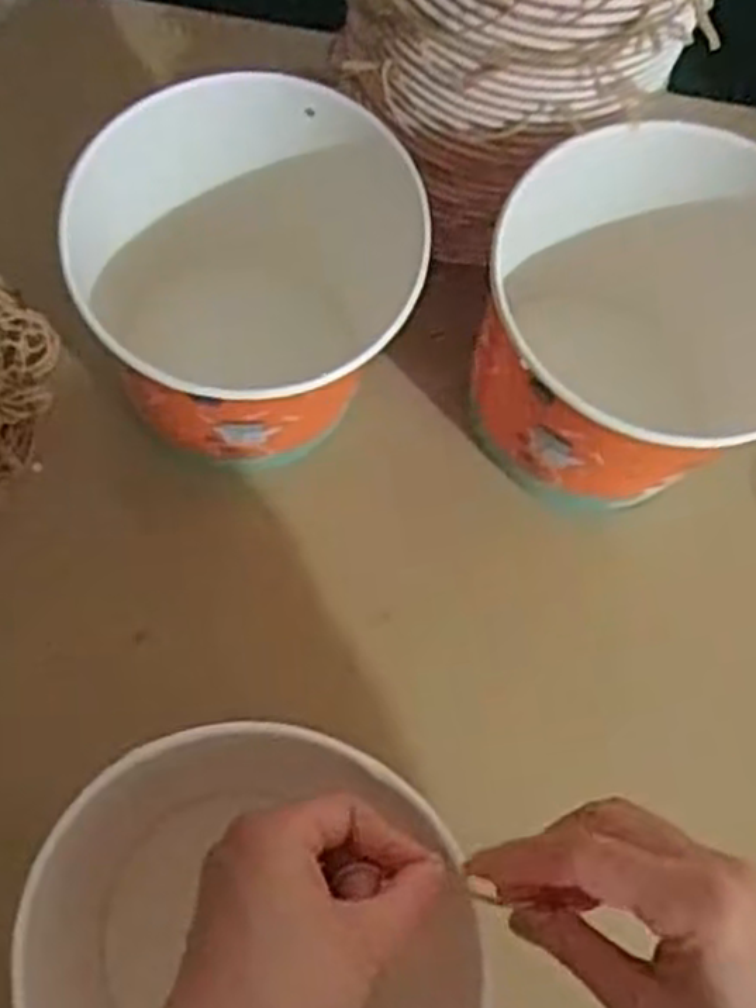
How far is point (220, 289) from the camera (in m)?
0.47
